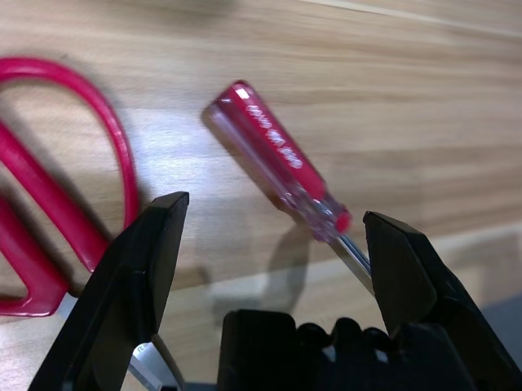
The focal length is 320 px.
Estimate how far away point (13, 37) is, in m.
0.115
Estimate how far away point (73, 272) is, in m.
0.119
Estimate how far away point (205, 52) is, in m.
0.136
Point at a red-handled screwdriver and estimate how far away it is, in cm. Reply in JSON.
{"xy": [240, 113], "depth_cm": 12.8}
